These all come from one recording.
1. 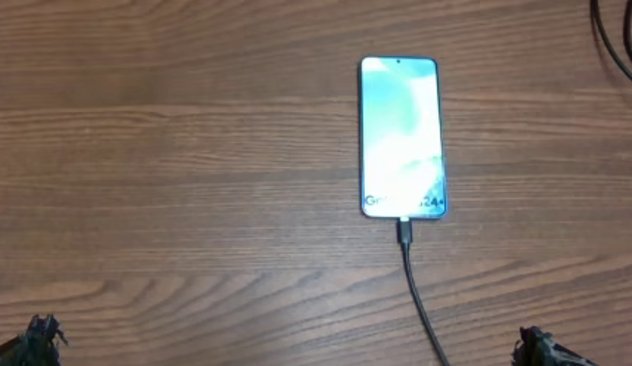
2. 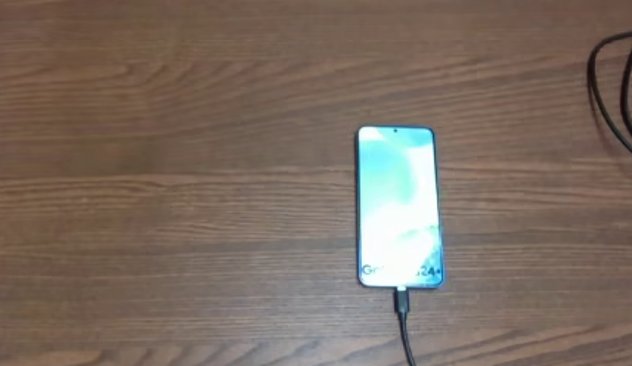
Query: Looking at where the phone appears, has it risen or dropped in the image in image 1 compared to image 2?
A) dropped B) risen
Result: B
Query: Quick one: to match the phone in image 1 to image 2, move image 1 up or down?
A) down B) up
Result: A
